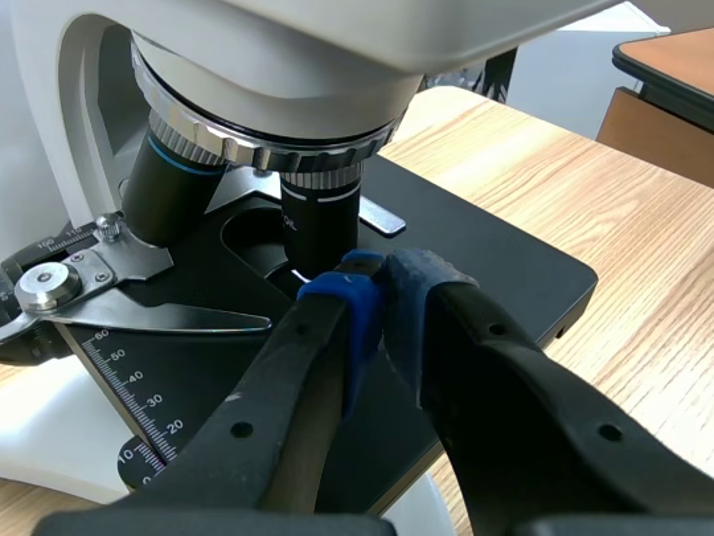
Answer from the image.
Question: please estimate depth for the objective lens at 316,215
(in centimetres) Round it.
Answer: 15

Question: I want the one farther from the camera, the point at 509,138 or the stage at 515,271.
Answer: point at 509,138

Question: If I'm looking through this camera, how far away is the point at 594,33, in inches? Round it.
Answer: 58

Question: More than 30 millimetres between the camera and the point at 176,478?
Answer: yep

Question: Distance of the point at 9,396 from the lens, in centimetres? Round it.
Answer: 28

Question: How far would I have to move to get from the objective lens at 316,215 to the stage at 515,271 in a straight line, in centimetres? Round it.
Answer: 7

